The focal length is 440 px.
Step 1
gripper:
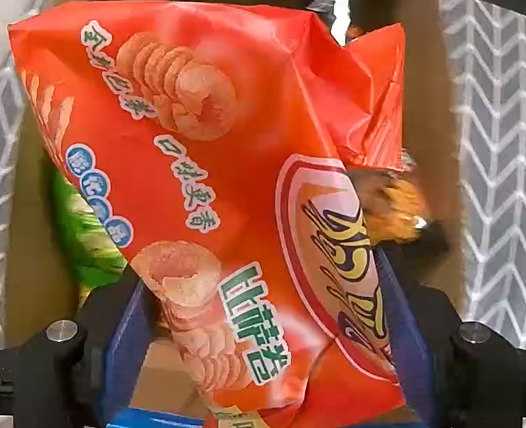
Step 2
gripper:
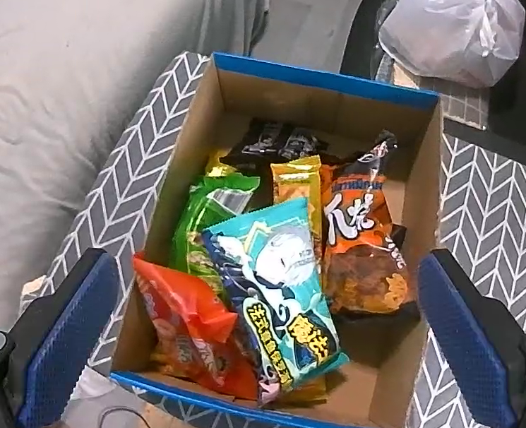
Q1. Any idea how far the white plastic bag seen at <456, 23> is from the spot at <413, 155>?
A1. About 13.8 inches

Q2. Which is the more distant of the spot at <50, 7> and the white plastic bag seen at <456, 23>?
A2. The spot at <50, 7>

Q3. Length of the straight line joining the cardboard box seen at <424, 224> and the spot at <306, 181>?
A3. About 4.4 inches

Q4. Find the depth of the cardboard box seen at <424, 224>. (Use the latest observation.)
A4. About 14.3 inches

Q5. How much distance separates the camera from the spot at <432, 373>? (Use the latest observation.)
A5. About 15.7 inches

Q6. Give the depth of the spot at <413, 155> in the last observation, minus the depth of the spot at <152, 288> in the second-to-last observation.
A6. 13.3 inches

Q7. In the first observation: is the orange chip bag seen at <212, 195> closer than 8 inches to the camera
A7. Yes

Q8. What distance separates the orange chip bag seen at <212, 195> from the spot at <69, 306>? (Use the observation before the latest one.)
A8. About 8.8 inches

